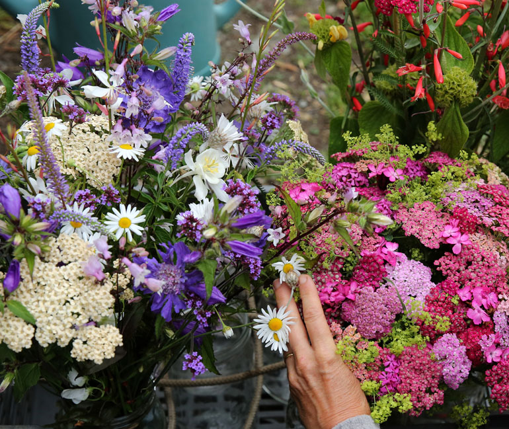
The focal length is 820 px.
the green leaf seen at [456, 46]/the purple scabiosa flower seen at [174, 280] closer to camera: the purple scabiosa flower
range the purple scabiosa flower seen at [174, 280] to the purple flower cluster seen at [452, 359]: 31.8 cm
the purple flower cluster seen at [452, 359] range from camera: 87.2 cm
